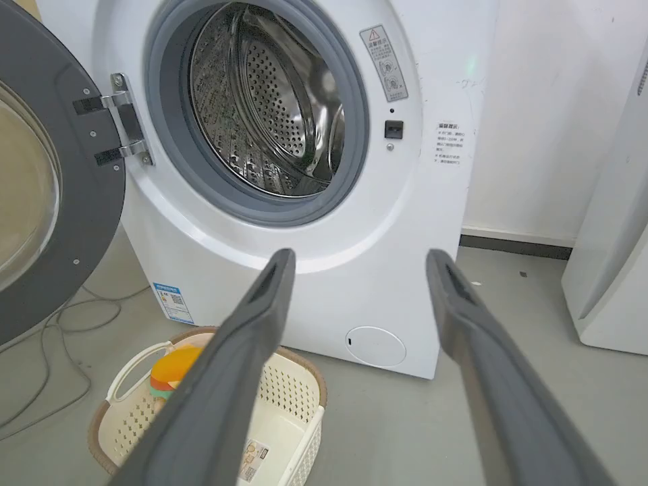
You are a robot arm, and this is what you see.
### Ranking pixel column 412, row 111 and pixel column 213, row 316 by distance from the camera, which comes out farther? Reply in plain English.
Pixel column 213, row 316 is more distant.

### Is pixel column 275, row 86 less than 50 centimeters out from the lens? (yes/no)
No

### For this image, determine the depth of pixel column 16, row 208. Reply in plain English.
Estimated at 44.2 centimeters.

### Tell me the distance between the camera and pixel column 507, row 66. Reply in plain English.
Somewhere near 70.8 centimeters.

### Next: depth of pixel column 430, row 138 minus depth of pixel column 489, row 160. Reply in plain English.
Looks like -45.7 centimeters.

